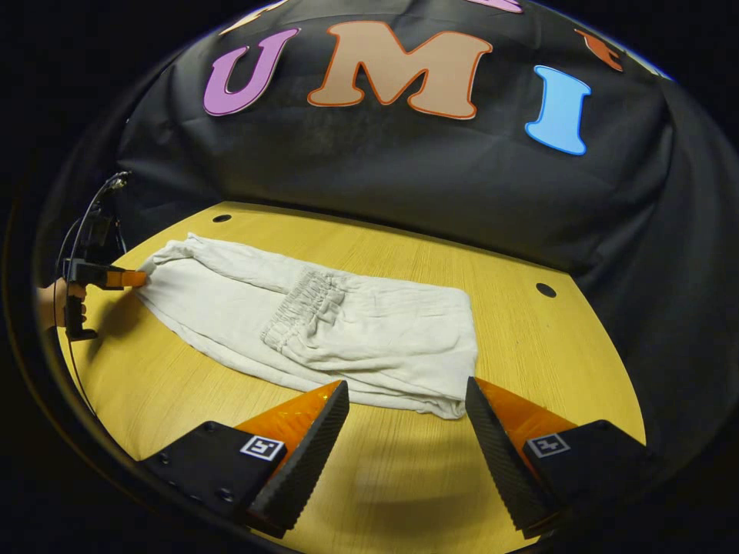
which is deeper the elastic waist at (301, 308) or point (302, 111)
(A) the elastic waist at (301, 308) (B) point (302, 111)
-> B
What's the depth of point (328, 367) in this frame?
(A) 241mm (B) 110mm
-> A
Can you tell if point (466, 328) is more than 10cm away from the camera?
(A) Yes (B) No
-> A
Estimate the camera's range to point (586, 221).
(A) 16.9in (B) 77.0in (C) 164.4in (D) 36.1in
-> A
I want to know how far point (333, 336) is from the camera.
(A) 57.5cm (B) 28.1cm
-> B
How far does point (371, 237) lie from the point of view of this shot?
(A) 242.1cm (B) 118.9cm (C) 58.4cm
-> C
